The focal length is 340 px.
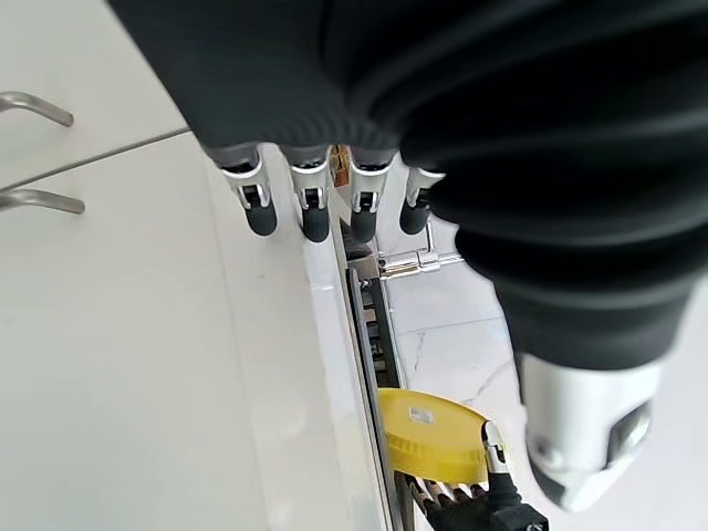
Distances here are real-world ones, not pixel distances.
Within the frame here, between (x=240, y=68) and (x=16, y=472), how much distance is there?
31.6cm

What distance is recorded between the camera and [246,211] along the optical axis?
15.4 centimetres

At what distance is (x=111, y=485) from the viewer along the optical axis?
215 millimetres

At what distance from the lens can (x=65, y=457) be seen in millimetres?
221

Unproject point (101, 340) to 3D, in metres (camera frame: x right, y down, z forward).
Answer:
(-0.165, 0.036, 0.221)

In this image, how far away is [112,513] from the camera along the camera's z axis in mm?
217

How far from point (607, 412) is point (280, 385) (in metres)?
0.145

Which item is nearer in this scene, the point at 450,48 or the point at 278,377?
the point at 450,48

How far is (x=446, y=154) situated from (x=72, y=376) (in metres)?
0.264

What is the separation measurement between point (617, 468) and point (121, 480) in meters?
0.258

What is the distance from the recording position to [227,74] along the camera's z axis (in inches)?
2.63

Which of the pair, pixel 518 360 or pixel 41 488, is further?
pixel 41 488

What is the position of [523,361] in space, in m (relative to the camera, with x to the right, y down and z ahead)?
(0.038, 0.018, 0.080)

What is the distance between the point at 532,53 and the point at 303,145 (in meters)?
0.059

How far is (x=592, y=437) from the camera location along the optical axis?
0.076 metres

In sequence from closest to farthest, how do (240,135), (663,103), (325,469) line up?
(663,103), (240,135), (325,469)

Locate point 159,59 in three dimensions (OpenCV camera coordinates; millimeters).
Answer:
(-37, -42, 65)

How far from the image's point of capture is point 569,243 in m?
0.058

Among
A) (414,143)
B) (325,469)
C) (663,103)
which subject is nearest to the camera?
(663,103)

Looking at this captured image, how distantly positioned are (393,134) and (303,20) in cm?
2.5

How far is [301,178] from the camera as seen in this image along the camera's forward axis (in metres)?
0.146

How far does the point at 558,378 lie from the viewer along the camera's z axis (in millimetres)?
74

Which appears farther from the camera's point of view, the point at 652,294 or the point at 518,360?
the point at 518,360
